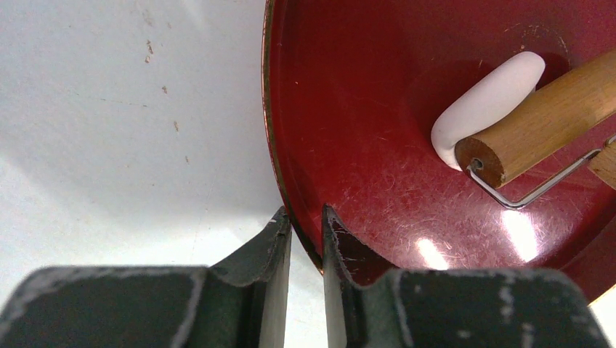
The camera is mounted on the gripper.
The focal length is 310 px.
### Which way must the camera pan, right or left, for the wooden roller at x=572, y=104 to leave the frame without ever passing the middle? Format: JSON
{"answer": "left"}

### In normalised coordinates running from -1 at the right edge to +1 at the left edge, is the wooden roller's horizontal coordinate positive or negative? Format: JSON
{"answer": "negative"}

